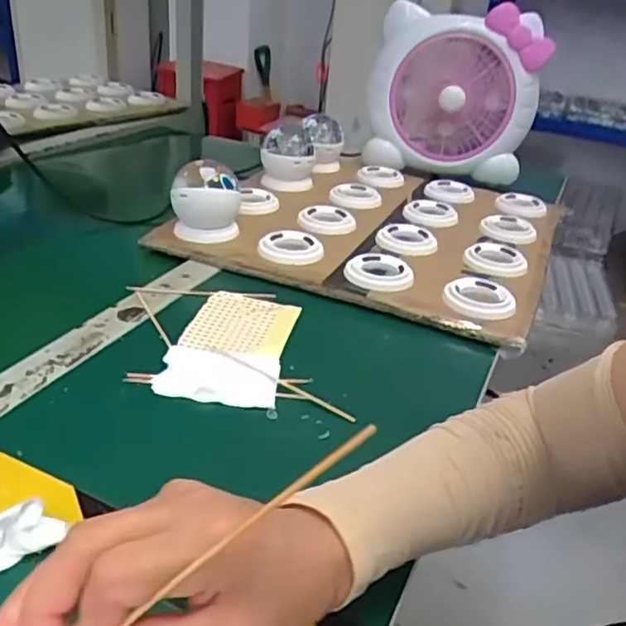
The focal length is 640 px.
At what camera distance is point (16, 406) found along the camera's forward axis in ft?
1.524

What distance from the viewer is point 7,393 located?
1.565 feet

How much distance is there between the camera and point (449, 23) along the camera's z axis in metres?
1.122

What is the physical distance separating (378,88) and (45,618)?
107.6 cm

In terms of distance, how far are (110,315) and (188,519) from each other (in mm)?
395

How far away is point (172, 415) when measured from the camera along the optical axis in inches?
18.91

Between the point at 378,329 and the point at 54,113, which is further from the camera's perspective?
the point at 54,113

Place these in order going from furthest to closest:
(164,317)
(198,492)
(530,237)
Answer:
(530,237), (164,317), (198,492)

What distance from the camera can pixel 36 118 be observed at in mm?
1257

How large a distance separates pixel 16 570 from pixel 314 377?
10.18 inches

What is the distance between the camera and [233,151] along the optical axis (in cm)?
151.4

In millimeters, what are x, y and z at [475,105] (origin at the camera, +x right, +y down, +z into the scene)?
(276, -351, 1075)

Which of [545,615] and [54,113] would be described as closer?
[545,615]

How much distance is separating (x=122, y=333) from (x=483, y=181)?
0.739 m

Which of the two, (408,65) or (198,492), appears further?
(408,65)

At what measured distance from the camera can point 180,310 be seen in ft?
2.010

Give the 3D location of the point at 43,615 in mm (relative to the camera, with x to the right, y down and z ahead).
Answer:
(-92, 103, 216)

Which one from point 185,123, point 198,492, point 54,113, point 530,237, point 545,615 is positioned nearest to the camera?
point 198,492

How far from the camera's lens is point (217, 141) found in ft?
4.971

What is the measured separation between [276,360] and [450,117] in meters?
0.715

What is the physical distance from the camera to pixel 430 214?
87.7cm

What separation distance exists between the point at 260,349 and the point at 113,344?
0.126 metres

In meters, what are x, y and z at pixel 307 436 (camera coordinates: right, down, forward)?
(-0.004, 0.092, 0.472)
